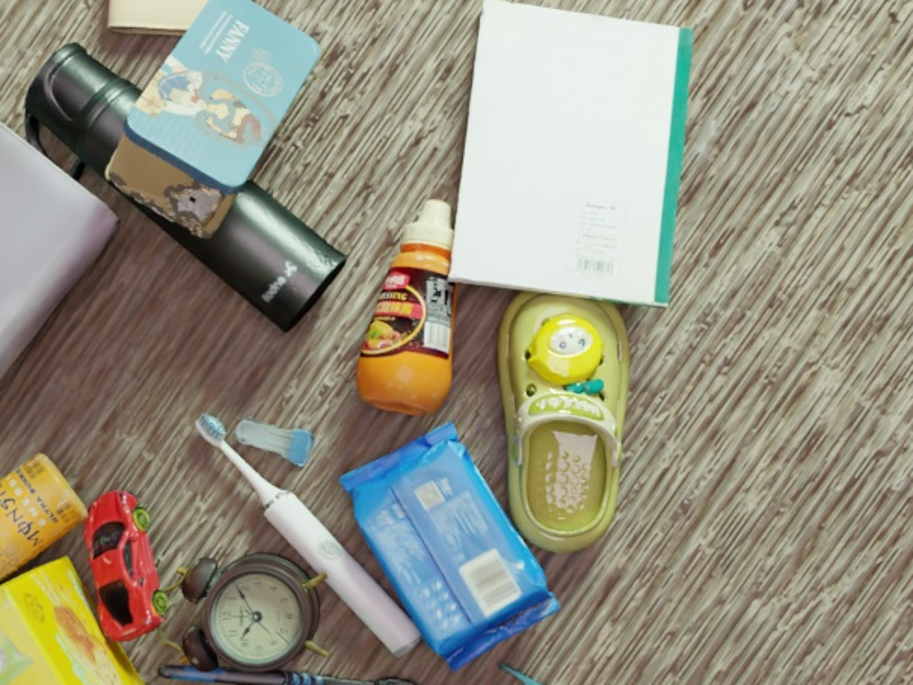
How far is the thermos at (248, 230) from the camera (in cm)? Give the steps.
Opposite edges: (34, 77), (322, 294)
Physical span across the line of sight ≈ 25.2 cm
Apparent span = √((322 − 34)² + (294 − 77)²) = 361 px
Focal length ≈ 1380 px
Distance = focal length × physical span ÷ apparent span = 1380 × 25.2 ÷ 361 = 96.3 cm
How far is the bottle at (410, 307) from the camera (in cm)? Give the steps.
Opposite edges: (426, 200), (422, 415)
Physical span across the line of sight ≈ 15.0 cm
Apparent span = √((426 − 422)² + (415 − 200)²) = 215 px
Distance = focal length × physical span ÷ apparent span = 1380 × 15.0 ÷ 215 = 96.3 cm
